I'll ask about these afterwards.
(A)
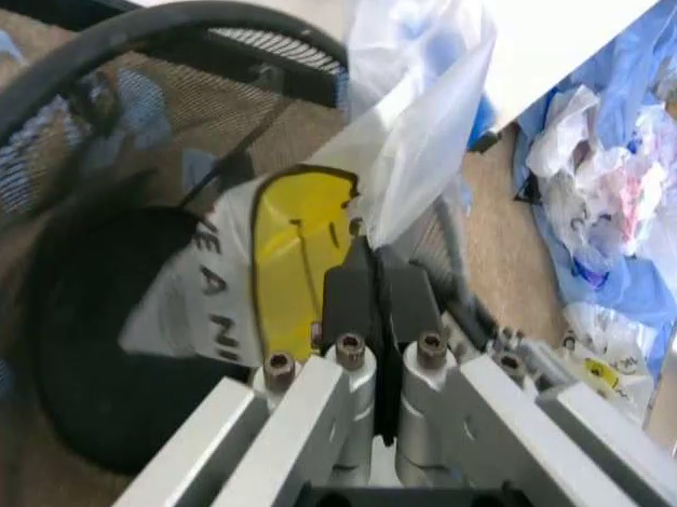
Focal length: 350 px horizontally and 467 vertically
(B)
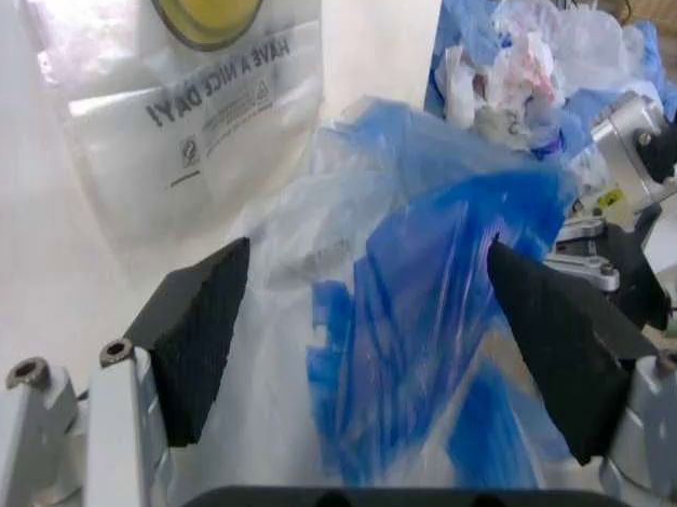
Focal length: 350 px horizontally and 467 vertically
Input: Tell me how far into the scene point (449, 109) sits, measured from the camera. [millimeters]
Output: about 992 millimeters
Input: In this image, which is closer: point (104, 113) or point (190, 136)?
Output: point (104, 113)
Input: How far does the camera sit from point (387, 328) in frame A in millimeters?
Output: about 99 millimeters
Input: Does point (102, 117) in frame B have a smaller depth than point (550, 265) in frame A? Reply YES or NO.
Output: YES
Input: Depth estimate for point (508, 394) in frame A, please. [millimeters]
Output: about 69 millimeters
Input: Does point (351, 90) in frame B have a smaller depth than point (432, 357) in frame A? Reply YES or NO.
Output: NO
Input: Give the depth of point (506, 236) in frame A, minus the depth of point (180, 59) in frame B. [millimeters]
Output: 562 millimeters
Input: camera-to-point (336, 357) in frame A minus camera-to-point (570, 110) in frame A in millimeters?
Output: about -757 millimeters
